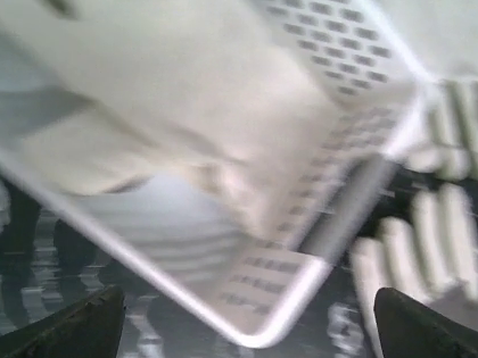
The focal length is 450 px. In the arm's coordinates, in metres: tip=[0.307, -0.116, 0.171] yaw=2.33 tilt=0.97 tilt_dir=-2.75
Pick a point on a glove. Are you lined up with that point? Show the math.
Glove: at (462, 31)
Going straight down, the gripper lands at: (176, 279)
Gap right in the image ≈ 0.289 m
Gap up in the image ≈ 0.213 m
Image right, in the arm's axes = (cos(yaw), sin(yaw)) = (cos(2.33), sin(2.33)) = (-0.688, 0.725)
Image up, in the arm's axes = (-sin(yaw), cos(yaw)) = (-0.725, -0.688)
Move = gap right × image right + gap up × image up = 0.289 × (-0.688, 0.725) + 0.213 × (-0.725, -0.688) = (-0.353, 0.063) m
New position = tip + move = (0.307, -0.116) + (-0.353, 0.063) = (-0.046, -0.053) m
Length of the move = √((-0.353)² + 0.063²) = 0.359 m
Lined up (within 0.02 m)? 0.359 ≥ 0.02, so no
